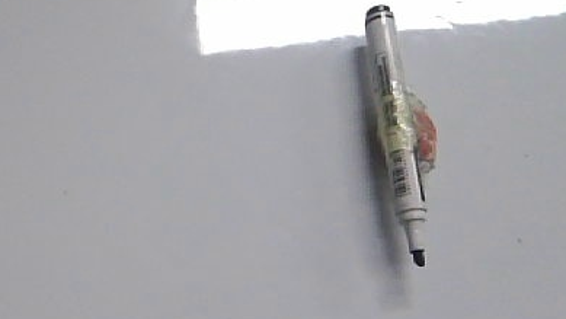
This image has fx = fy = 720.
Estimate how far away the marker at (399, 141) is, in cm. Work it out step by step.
Real size: about 13.4 cm
Edges: (372, 8), (424, 263)
Apparent size = sqrt((424 - 372)^2 + (263 - 8)^2) = 260 px
Distance = focal length * real size / apparent size = 720 * 13.4 / 260 = 37.1 cm
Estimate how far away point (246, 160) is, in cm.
36.6
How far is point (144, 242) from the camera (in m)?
0.35
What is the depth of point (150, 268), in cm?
35.1
